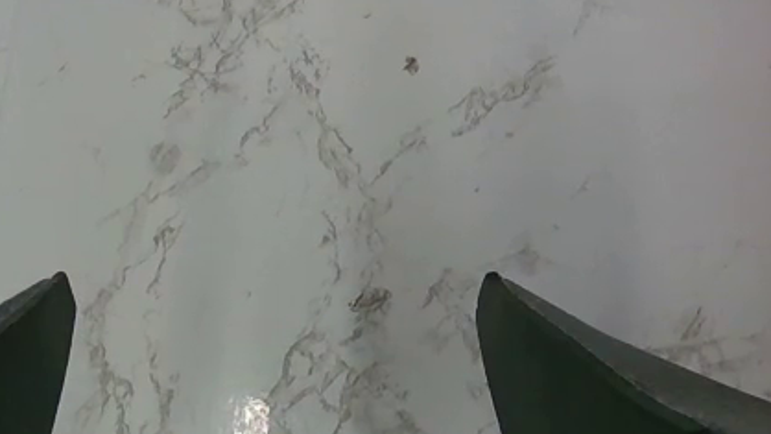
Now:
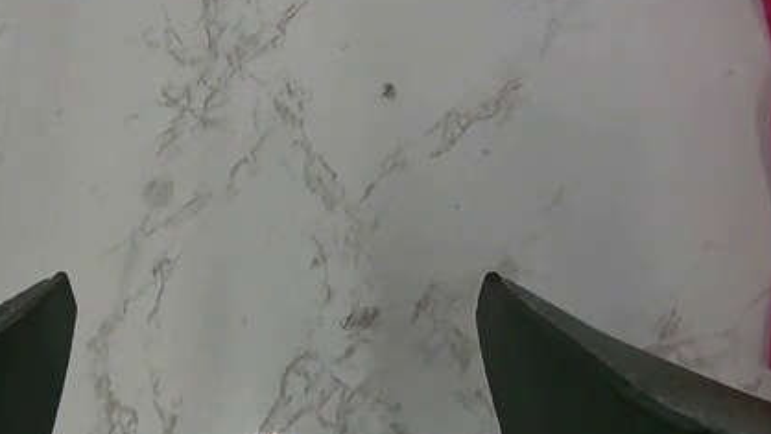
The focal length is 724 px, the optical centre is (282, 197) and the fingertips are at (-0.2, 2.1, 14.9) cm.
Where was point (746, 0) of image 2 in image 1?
out of view
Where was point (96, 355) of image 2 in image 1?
[92, 323]
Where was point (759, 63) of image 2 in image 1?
out of view
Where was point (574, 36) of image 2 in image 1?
[610, 17]
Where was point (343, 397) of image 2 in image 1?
[348, 381]
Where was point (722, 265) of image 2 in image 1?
[752, 265]
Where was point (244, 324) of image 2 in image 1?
[248, 299]
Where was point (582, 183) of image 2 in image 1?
[610, 172]
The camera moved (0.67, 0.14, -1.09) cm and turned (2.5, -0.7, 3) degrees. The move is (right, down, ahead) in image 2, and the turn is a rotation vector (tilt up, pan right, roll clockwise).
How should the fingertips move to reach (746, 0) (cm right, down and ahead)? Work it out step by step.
Match in image 1: out of view, so can't triangulate
Depth: about 23.0 cm
Right of the camera: about 14.9 cm
Down from the camera: about -6.3 cm
Offset = (right, down, depth) - fingertips = (14.9, -6.3, 23.0) - (-0.2, 2.1, 14.9) = (15.1, -8.4, 8.1) cm
Between the fingers? no
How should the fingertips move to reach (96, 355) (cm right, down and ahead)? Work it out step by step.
Match in image 1: (92, 323)
Lens distortion: small
With the camera's turn undone = (92, 323) rotated by (-2.5, 0.7, -3) degrees = (107, 365)
Parallax in x = 107 - 96 = 11 px
Pixels from centre = 107 - 282 = -175 px
Depth = (focal length * move right - pixels from centre * move ahead) / parallax = (724 * 0.67 - (-175) * (-1.09)) / 11 = (485.08 - 190.75) / 11 = 294.33 / 11 = 26.8 cm
Right of the camera = (x - centre x) * depth / focal length = (96 - 282) * 26.8 / 724 = -6.9 cm
Down from the camera = (y - centre y) * depth / focal length = (355 - 197) * 26.8 / 724 = 5.8 cm
Offset = (right, down, depth) - fingertips = (-6.9, 5.8, 26.8) - (-0.2, 2.1, 14.9) = (-6.7, 3.7, 11.9) cm
Between the fingers? no
